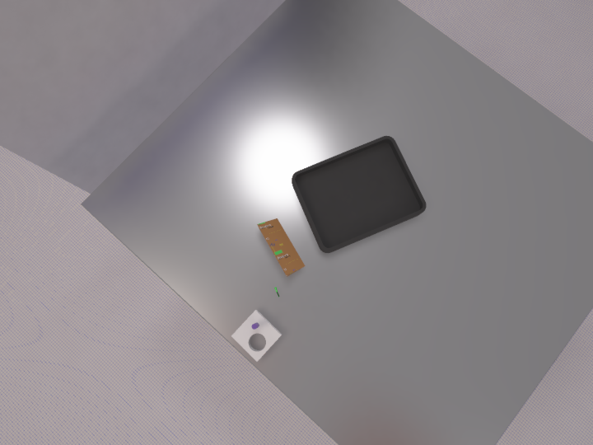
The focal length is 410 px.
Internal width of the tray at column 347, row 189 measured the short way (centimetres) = 15.4
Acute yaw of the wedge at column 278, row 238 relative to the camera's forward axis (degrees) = 30
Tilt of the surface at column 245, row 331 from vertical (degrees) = 89
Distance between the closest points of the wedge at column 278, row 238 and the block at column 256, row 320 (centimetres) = 8.2
